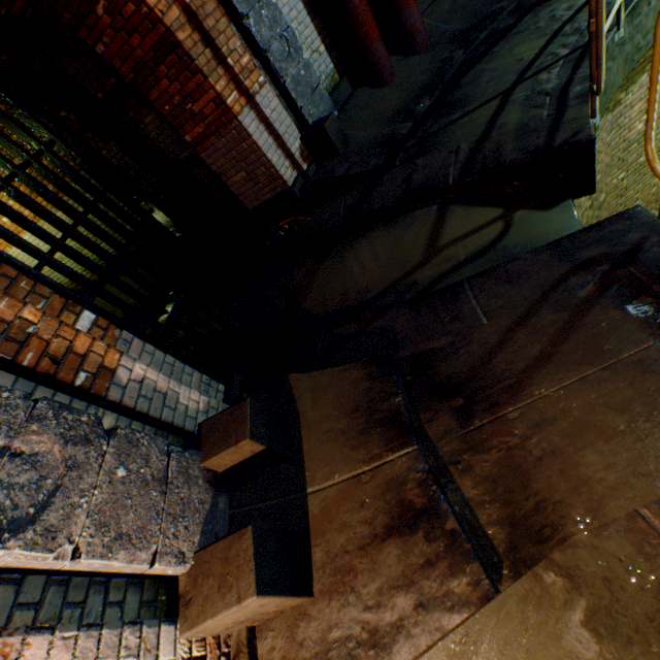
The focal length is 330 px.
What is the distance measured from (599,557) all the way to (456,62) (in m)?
6.06

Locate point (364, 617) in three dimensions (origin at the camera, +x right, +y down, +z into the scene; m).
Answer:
(0.18, 1.48, 1.70)

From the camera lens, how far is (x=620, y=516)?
1.53m

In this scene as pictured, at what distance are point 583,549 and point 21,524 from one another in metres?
2.43

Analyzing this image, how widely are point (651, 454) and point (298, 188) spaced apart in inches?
186

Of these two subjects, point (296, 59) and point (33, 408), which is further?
point (296, 59)

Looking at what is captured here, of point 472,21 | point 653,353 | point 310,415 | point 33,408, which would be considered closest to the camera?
point 33,408

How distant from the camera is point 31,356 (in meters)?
1.72

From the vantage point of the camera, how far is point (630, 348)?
6.07 ft

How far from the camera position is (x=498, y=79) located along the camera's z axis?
13.4ft

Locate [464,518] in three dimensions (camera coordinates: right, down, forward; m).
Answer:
(0.75, 1.05, 1.85)

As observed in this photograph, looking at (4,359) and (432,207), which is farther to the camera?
(432,207)

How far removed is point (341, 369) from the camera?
108 inches

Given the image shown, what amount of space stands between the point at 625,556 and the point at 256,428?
78.0 inches

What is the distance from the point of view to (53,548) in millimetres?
1346

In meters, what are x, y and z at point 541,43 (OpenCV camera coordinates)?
(2.56, -3.46, 3.99)

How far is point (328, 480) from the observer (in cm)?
223

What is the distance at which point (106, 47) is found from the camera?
369 centimetres

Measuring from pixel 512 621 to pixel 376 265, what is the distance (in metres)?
3.08

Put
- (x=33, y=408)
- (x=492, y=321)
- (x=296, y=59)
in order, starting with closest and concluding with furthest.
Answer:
(x=33, y=408), (x=492, y=321), (x=296, y=59)

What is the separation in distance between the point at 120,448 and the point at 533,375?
2.45m

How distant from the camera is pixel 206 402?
2.62 m

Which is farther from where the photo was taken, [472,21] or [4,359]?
[472,21]
